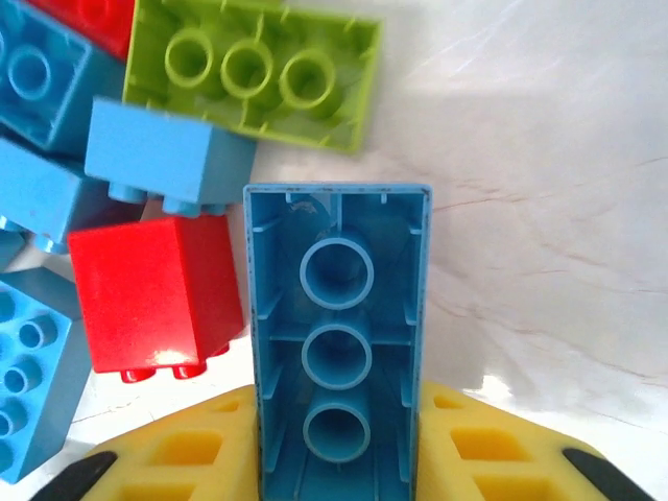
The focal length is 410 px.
**Question:** Where along the depth axis is the point at (563, 294), counting from the camera?
**Answer:** 11.8 cm

**Question:** Is it the point at (649, 157) or the point at (266, 439) that's farther from the camera?
**Answer:** the point at (649, 157)

**Question:** Give me the range from the camera to the point at (190, 132).
**Answer:** 9.7 cm

**Question:** How far into the scene is the point at (213, 310), counting from the camera?
**Answer:** 11.4 cm

**Question:** Let me know the depth of the point at (260, 45).
**Answer:** 10.2 cm

**Question:** Tell me how far into the scene the point at (197, 62) sits, measured from the camera.
**Answer:** 11.2 cm

